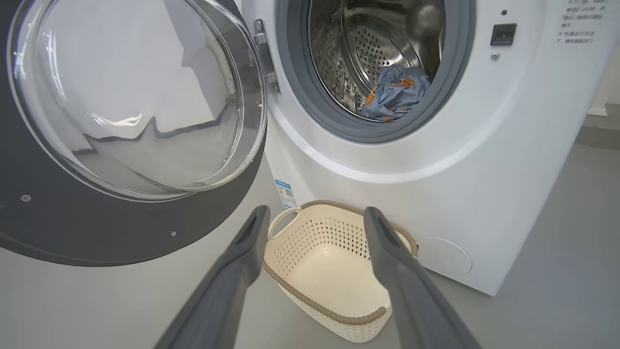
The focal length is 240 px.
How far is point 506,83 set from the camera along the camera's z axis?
26.6cm

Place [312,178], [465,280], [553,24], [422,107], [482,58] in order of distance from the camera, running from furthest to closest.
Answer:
[312,178] > [465,280] > [422,107] > [482,58] > [553,24]

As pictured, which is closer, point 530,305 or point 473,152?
point 473,152

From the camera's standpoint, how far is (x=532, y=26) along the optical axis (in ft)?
0.739

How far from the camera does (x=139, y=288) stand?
2.010 ft

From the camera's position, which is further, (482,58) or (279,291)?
(279,291)

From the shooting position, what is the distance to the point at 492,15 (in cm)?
24.3

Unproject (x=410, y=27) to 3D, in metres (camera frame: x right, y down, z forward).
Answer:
(0.251, -0.366, 0.585)

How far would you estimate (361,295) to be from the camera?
0.497 meters

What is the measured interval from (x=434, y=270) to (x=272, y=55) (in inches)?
21.28

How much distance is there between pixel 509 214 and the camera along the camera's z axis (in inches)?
12.91

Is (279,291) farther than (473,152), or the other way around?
(279,291)

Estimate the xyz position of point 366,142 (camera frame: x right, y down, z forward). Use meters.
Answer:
(0.106, -0.060, 0.444)

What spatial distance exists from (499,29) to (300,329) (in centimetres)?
54.6

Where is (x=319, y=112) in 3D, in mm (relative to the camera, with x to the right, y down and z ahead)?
(20, -125, 478)

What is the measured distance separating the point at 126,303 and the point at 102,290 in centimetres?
11.5

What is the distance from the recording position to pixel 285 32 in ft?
1.379

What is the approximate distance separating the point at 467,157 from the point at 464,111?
0.062 m

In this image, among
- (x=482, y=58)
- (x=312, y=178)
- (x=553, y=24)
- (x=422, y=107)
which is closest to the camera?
(x=553, y=24)

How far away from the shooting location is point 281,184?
0.703 m

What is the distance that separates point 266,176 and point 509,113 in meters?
0.809

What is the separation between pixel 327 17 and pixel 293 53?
23.5cm

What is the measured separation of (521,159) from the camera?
284 mm
